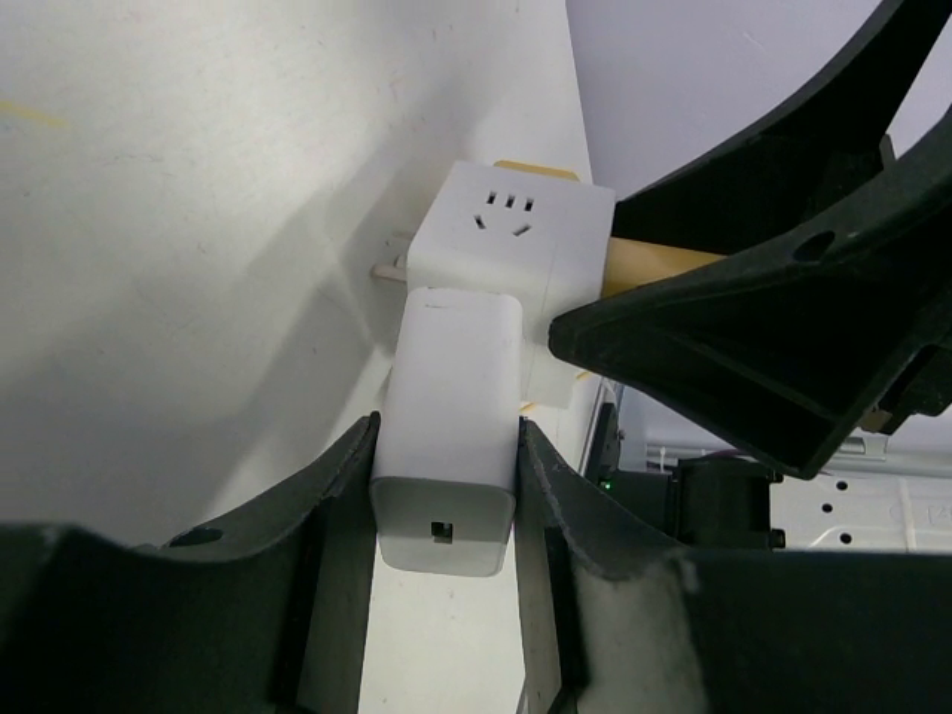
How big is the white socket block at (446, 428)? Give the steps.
True size: about 7.0 cm
Opposite edges: (438, 572), (454, 290)
Apparent size = sqrt((454 - 438)^2 + (572 - 290)^2) = 282 px
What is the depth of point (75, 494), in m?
0.113
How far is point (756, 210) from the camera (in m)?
0.194
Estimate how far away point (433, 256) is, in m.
0.176
